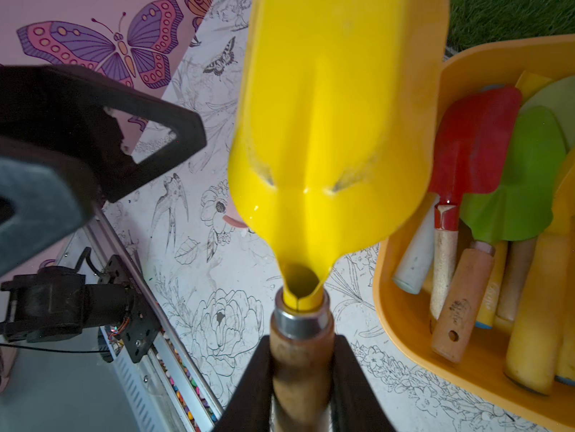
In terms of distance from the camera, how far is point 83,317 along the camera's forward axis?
0.385 meters

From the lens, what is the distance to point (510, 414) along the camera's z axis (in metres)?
0.184

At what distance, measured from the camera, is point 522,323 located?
16.2cm

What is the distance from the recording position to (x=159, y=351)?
15.74 inches

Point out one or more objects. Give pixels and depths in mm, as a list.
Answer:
- yellow shovel (329,112): 53 mm

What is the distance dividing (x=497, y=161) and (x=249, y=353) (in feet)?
1.059

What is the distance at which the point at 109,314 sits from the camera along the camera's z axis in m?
0.419

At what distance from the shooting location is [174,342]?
389mm

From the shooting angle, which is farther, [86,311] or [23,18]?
[23,18]

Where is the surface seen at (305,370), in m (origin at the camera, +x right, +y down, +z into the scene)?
(0.005, 0.042, 0.071)

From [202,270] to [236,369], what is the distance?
0.463ft

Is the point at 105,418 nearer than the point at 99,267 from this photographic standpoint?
Yes

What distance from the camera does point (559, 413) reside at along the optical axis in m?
0.136

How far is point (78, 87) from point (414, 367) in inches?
11.98

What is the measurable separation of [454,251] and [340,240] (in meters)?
0.184

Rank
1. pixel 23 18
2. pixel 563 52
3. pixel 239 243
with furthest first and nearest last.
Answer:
pixel 23 18 > pixel 239 243 > pixel 563 52

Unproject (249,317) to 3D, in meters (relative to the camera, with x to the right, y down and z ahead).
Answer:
(-0.050, 0.125, 0.328)

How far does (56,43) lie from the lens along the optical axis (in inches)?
19.10
